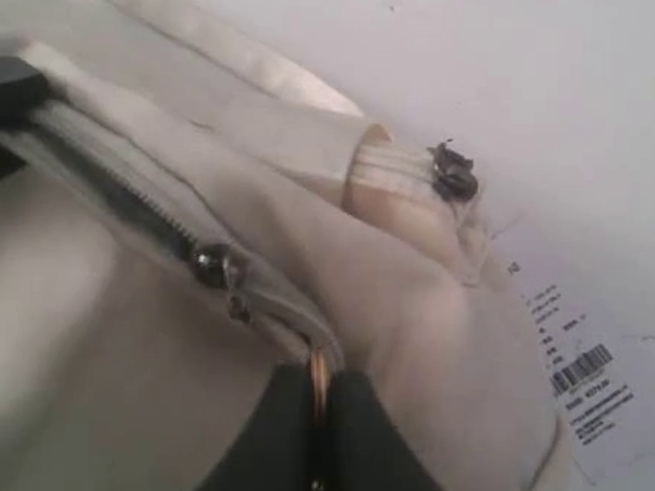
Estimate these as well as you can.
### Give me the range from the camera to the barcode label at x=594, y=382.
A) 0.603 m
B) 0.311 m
B)

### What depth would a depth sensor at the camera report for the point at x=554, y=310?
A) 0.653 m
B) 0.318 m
B)

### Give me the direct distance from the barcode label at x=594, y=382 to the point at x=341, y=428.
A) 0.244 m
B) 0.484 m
A)

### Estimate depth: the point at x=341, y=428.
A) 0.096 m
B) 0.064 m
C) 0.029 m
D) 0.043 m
A)

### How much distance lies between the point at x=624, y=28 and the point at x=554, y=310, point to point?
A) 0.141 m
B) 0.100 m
A)

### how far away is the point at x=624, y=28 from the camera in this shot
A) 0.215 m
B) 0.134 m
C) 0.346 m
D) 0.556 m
C)

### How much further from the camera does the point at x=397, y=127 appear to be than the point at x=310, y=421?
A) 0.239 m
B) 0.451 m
A)

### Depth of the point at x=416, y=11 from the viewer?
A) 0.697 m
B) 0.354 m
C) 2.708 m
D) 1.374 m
B)

